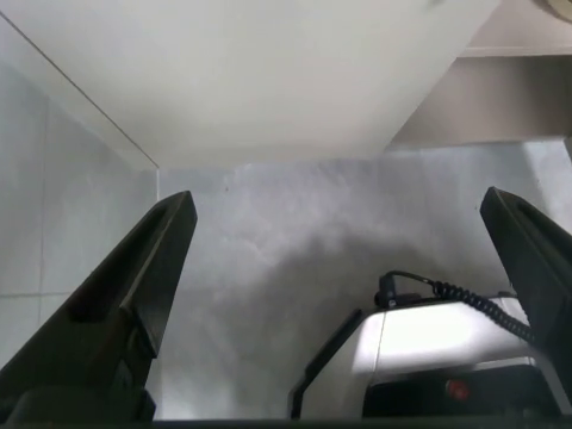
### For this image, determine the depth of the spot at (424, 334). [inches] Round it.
21 in

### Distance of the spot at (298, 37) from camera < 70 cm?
Yes

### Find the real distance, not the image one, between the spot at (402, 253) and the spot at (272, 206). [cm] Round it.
29 cm

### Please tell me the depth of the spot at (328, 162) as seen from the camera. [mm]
831 mm

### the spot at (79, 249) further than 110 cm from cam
No

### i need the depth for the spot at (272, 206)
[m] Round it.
0.81 m

